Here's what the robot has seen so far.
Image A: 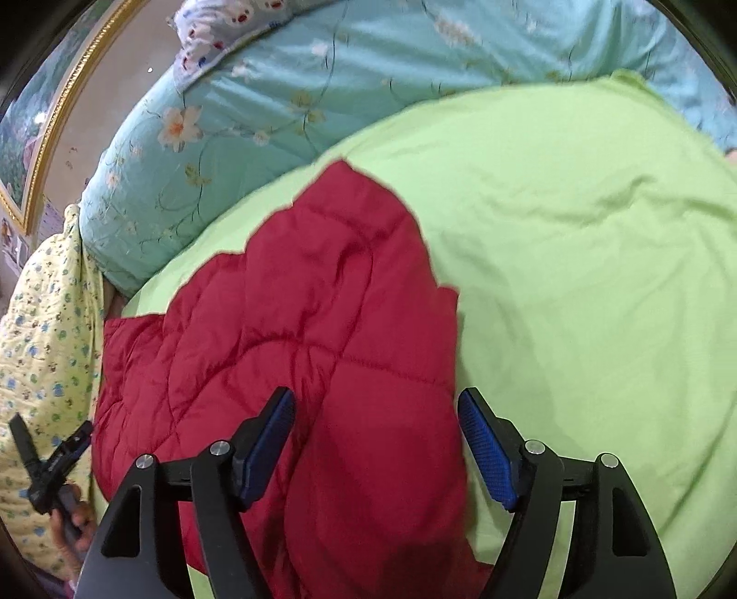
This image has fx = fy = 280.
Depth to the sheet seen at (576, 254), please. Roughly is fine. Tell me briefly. About 176 mm from the camera.
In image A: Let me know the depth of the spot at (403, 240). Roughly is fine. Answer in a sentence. I'd say 165 mm.
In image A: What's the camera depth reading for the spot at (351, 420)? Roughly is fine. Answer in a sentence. It's 115 mm away.
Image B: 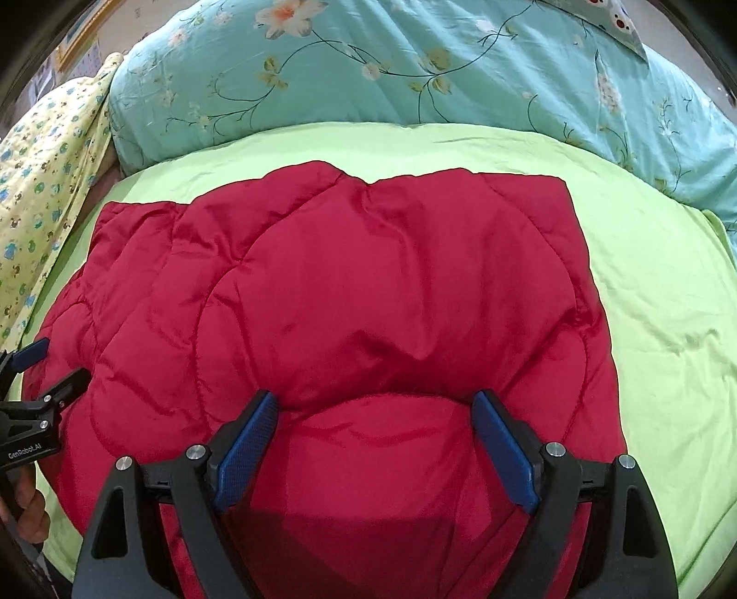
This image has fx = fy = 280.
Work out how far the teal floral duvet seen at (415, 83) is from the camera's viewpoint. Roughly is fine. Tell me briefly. 316 mm or so.
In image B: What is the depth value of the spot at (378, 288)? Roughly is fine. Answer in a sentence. It's 115 mm away.
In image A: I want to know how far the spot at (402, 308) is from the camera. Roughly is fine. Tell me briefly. Approximately 140 mm.
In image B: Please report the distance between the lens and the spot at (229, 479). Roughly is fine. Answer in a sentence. It's roughly 63 mm from the lens.
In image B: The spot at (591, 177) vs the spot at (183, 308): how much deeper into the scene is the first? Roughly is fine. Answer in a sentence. That's about 169 mm.
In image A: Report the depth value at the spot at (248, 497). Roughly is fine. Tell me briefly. Approximately 60 mm.
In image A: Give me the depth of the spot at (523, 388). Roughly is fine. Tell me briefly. 151 mm or so.
